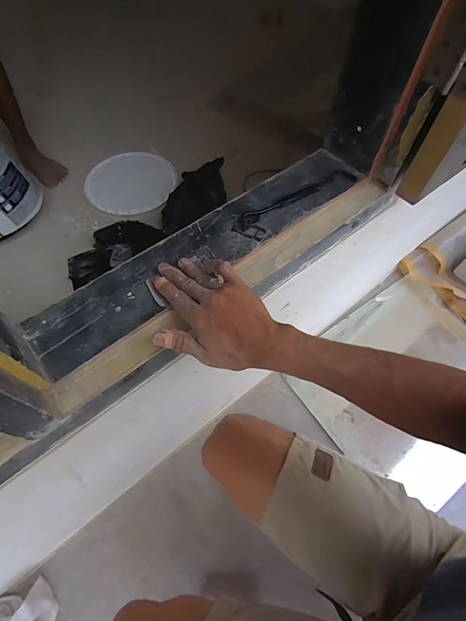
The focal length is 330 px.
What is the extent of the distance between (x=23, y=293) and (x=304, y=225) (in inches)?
31.62

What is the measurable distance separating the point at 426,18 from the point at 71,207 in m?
1.085

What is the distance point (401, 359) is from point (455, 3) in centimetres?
36.0

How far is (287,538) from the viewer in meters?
0.447

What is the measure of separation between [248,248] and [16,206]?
80.0cm

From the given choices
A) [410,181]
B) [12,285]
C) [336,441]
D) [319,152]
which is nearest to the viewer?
[410,181]

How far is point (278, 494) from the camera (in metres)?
0.443

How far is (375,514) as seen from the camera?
16.55 inches

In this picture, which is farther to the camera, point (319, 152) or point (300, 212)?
point (319, 152)

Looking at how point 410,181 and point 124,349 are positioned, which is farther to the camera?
point 410,181

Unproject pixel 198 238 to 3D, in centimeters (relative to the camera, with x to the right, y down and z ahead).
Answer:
(-4.7, -9.9, 45.5)

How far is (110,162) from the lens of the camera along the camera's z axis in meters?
1.119

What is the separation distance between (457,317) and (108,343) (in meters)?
0.936

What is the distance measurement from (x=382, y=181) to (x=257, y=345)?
0.354 m

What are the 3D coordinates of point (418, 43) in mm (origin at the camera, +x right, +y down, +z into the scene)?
(207, -298, 369)

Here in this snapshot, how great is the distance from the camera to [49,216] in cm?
105.6

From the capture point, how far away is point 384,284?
0.956 m

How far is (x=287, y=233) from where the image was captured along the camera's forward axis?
1.519 feet

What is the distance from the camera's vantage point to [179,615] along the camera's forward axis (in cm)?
41.8

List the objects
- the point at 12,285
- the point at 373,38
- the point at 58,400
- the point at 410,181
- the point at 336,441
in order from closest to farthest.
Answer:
1. the point at 58,400
2. the point at 373,38
3. the point at 410,181
4. the point at 336,441
5. the point at 12,285

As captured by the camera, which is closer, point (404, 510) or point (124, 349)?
point (124, 349)

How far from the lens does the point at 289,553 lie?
1.492 ft

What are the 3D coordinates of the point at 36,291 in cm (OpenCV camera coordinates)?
(-54.0, -5.3, 91.0)
